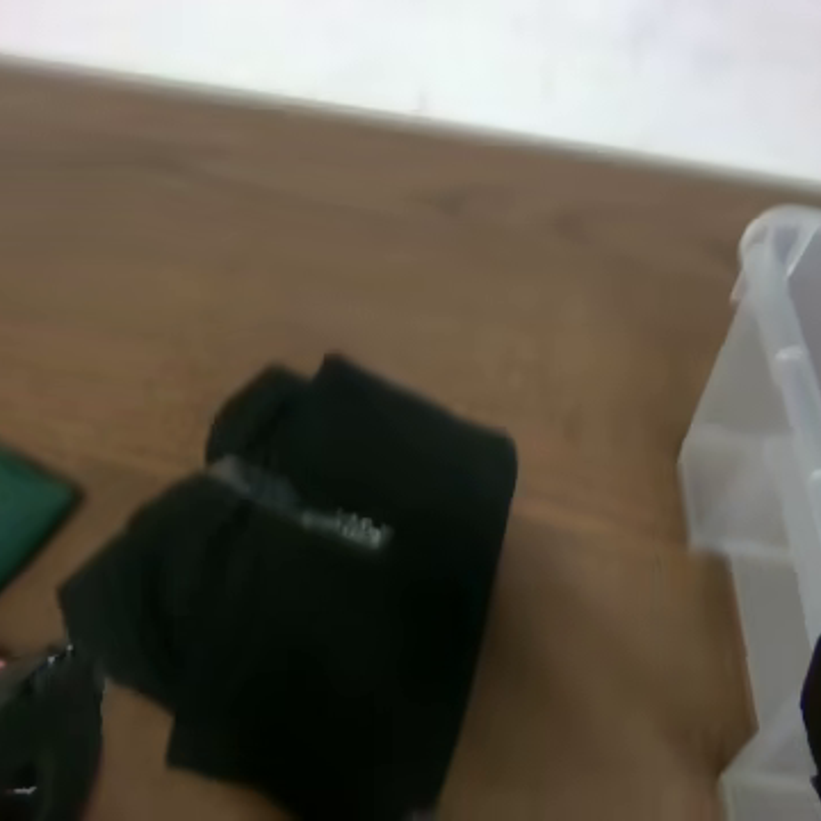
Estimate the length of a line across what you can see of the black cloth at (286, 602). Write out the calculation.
Physical span ≈ 17.0 cm
Endpoints: (215, 777), (378, 380)
Span in the image = √((378 − 215)² + (777 − 380)²) = 429 px
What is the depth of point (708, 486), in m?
0.348
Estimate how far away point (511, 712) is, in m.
0.299
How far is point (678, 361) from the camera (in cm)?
44.0
